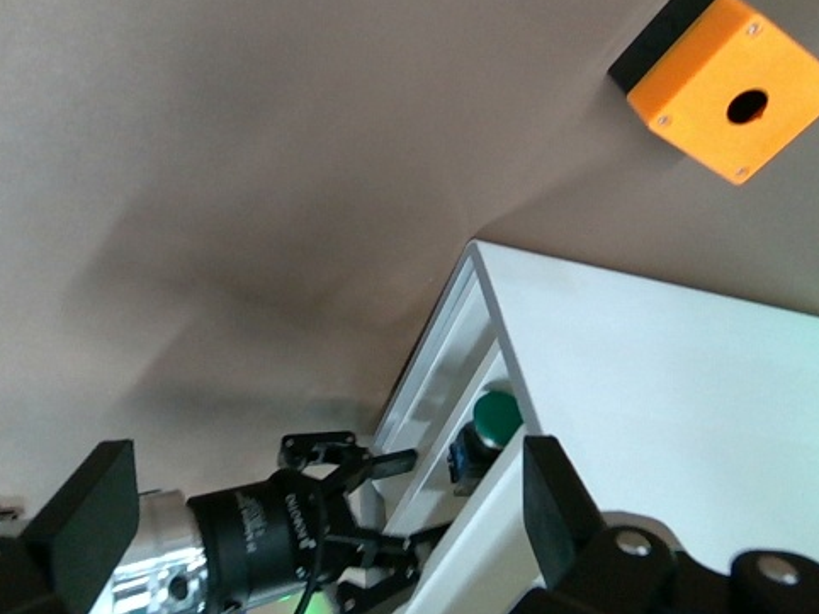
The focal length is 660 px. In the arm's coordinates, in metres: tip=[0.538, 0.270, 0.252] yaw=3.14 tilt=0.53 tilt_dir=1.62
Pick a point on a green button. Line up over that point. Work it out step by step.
Green button: pixel (500, 414)
Spot straight below the gripper: (333, 42)
Error right in the image ≈ 0.100 m
Error up in the image ≈ -0.215 m
Image right, in the arm's axes = (cos(yaw), sin(yaw)) = (cos(3.14), sin(3.14)) = (-1.000, 0.002)
Image up, in the arm's axes = (-sin(yaw), cos(yaw)) = (-0.002, -1.000)
Move = error right · image right + error up · image up = 0.100 · (-1.000, 0.002) + (-0.215) · (-0.002, -1.000) = (-0.100, 0.215) m
New position = tip + move = (0.538, 0.270) + (-0.100, 0.215) = (0.438, 0.485) m
Distance to move = √((-0.100)² + 0.215²) = 0.237 m
Lined up to begin with (within 0.02 m)? 0.237 ≥ 0.02, so no
